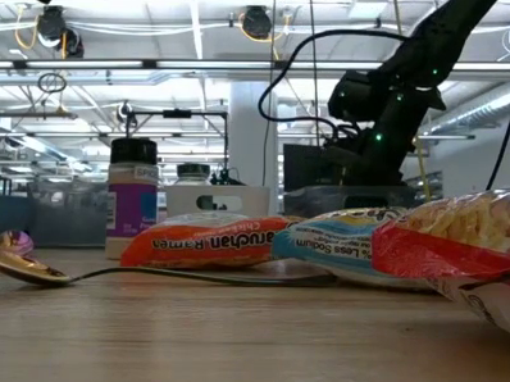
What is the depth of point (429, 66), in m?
0.54
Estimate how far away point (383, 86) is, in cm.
61.3
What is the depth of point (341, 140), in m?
0.61
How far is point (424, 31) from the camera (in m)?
0.55
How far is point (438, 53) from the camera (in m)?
0.53
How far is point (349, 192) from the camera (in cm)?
59.7
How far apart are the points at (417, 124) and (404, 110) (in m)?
0.03
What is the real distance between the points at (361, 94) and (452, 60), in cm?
12.0
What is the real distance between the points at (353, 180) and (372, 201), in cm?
4.8
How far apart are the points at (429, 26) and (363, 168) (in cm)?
20.9
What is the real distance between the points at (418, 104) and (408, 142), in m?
0.05
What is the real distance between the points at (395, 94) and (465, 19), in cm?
11.8
